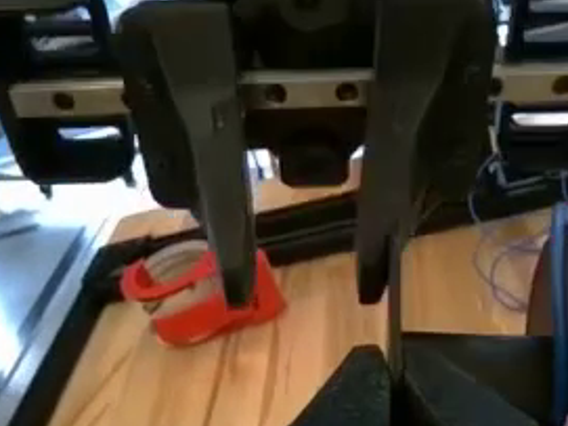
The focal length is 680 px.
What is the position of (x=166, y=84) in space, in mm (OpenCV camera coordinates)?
(-30, -32, 176)

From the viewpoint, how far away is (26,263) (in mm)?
2828

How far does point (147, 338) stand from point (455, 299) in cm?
27.0

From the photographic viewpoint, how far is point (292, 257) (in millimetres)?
624

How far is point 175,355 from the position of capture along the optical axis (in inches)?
22.14

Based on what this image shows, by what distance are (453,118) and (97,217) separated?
294.6 cm

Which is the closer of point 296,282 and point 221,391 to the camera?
point 221,391

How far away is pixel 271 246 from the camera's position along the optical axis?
2.070ft

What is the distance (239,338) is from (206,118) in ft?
1.336

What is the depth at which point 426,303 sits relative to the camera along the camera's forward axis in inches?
20.29

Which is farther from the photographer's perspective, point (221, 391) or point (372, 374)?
point (221, 391)

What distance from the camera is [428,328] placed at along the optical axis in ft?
1.605

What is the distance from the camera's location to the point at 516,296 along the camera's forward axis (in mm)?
486

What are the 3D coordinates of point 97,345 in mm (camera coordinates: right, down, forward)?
(-168, 120, 613)

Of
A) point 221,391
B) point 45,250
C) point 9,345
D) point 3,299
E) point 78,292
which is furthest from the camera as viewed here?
point 45,250

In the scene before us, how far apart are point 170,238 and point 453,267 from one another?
304 millimetres

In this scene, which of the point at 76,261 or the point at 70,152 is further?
the point at 76,261

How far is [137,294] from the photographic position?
55.3cm

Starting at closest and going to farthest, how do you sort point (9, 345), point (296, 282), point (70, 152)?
1. point (70, 152)
2. point (296, 282)
3. point (9, 345)

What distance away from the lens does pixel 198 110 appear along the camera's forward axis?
16.9 centimetres

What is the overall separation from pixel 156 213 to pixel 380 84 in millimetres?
667

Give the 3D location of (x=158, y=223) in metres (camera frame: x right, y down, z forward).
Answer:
(-0.141, 0.013, 0.772)

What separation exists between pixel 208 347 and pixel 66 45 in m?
0.387
